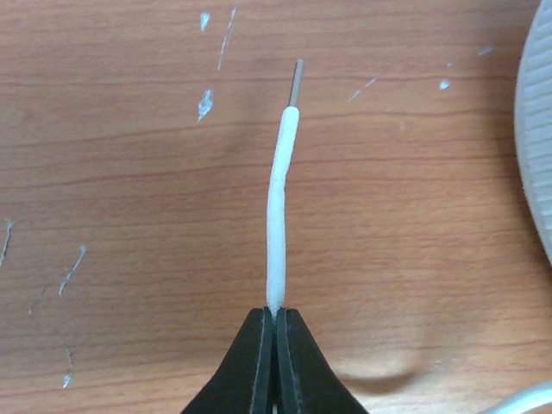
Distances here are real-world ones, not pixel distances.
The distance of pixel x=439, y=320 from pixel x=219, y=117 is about 119 millimetres.
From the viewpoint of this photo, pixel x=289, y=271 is 132 millimetres away.
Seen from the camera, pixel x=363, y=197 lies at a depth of 135 millimetres.
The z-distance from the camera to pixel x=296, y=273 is 132 millimetres.
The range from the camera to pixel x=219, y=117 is 140 millimetres.
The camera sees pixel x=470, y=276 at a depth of 131 millimetres.
